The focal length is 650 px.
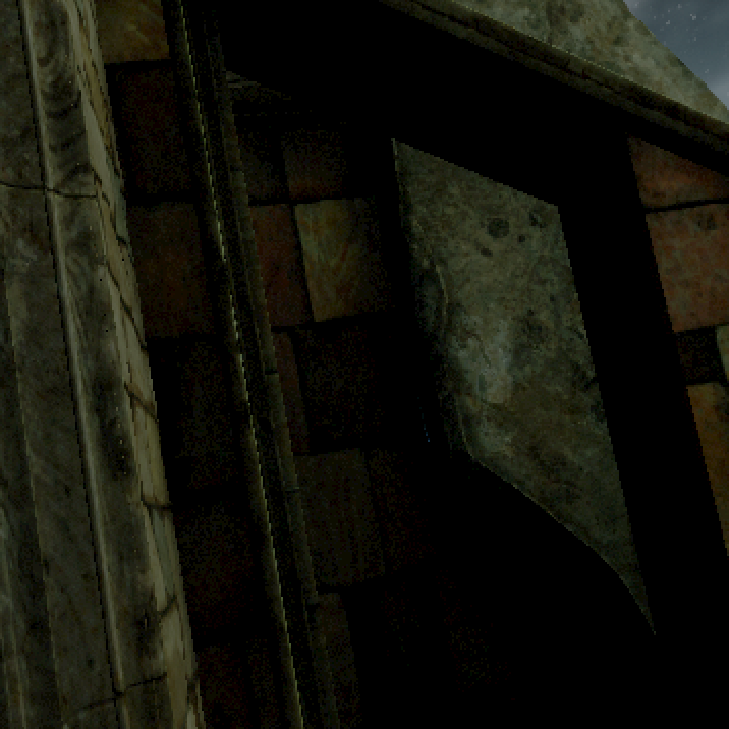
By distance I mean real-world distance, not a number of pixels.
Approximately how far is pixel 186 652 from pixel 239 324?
1.44m

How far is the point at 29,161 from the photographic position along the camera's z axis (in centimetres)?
176

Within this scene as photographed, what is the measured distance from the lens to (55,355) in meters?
1.67

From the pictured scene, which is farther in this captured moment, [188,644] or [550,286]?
[550,286]

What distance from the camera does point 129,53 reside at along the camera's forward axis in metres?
3.21

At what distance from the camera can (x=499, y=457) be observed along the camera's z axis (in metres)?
5.36

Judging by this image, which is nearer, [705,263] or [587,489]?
[705,263]

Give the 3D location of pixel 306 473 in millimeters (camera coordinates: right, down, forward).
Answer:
(-506, 968, 5611)

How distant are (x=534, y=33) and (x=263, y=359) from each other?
179 inches

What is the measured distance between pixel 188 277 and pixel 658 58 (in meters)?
5.43

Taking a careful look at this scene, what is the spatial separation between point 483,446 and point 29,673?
431 cm

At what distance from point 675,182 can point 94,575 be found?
341 centimetres

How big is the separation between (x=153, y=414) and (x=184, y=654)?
3.10ft

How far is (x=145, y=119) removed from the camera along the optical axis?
3.16 meters

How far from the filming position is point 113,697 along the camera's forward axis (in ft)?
5.02

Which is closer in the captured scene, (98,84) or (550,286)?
(98,84)

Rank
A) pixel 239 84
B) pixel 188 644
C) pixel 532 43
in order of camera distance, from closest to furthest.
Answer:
pixel 188 644, pixel 532 43, pixel 239 84

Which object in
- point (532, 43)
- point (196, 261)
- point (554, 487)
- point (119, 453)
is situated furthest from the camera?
point (554, 487)

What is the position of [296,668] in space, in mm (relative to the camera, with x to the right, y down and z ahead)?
(-301, 1352, 2786)

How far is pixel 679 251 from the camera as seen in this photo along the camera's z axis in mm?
3493

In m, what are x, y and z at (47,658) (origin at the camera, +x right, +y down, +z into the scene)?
(-0.73, 0.68, 1.45)

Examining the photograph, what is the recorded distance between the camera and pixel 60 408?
1.65m

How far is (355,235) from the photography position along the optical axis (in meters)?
6.17
